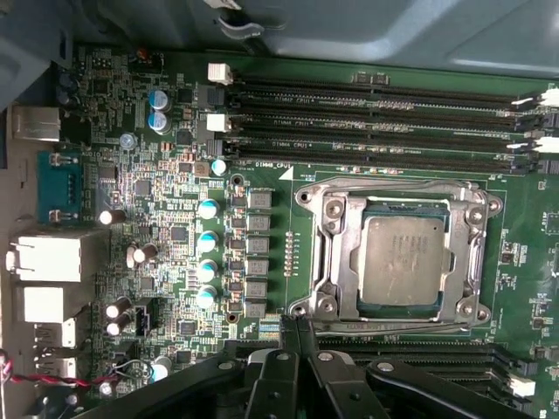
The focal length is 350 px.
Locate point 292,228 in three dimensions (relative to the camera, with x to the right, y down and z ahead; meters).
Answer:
(0.007, 0.006, 0.168)

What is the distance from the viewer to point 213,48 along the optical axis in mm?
157

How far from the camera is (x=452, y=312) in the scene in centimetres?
17.0

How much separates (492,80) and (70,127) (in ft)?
0.63

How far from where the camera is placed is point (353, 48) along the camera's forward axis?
15.6cm

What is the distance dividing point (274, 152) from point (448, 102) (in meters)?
0.09

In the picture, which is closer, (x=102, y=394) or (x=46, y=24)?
(x=46, y=24)

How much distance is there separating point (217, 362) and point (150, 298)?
0.08m

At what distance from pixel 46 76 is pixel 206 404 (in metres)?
0.14

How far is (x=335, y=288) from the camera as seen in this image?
16.8 cm

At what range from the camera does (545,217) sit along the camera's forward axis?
0.577 feet

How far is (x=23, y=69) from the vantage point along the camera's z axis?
10.2cm

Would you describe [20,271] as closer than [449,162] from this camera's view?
Yes

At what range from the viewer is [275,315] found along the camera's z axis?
172 mm

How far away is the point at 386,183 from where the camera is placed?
167mm

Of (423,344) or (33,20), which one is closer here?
(33,20)

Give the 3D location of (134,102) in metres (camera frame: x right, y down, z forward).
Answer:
(-0.066, -0.052, 0.158)
